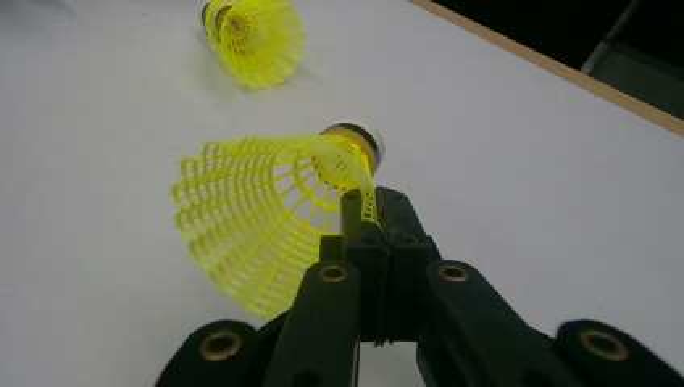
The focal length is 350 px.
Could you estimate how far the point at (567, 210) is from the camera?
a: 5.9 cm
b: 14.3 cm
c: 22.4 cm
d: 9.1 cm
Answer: c
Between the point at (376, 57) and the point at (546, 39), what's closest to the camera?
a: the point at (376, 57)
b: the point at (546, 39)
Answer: a
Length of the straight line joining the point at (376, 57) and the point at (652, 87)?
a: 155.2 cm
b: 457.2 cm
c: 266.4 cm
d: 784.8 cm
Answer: a
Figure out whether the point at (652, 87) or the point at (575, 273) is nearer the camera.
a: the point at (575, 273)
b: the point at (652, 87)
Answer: a
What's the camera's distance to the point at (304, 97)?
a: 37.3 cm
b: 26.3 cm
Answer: b
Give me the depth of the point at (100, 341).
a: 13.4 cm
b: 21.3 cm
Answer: a
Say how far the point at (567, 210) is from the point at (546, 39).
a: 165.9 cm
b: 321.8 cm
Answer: a
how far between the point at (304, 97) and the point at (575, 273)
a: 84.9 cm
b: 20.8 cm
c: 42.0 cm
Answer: b
